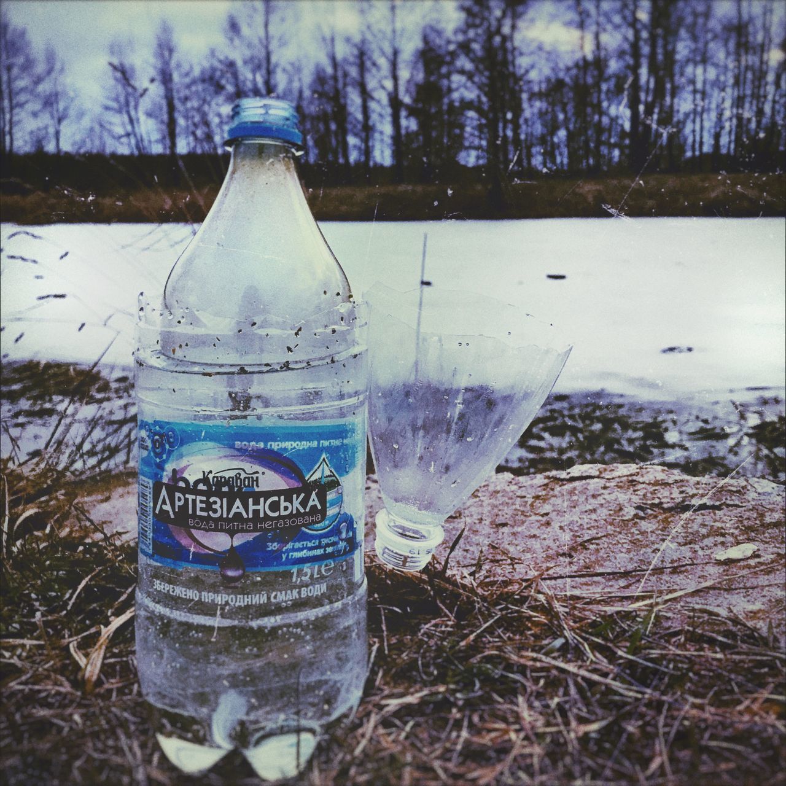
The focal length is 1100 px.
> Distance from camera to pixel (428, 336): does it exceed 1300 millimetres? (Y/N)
N
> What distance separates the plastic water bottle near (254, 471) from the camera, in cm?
41.6 centimetres
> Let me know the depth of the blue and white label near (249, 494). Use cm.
41.6 centimetres
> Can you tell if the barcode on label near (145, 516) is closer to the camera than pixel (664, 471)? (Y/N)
Y
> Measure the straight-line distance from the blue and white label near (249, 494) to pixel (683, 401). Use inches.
9.4 inches
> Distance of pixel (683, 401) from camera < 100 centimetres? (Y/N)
Y
